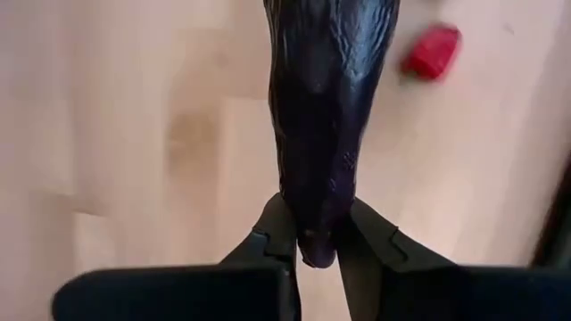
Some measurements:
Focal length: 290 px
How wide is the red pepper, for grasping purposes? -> 0.9 inches or so.
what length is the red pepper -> It's 1.4 inches long.
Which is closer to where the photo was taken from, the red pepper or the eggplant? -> The closer one is the eggplant.
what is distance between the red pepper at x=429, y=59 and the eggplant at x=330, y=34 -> My estimate is 5.3 inches.
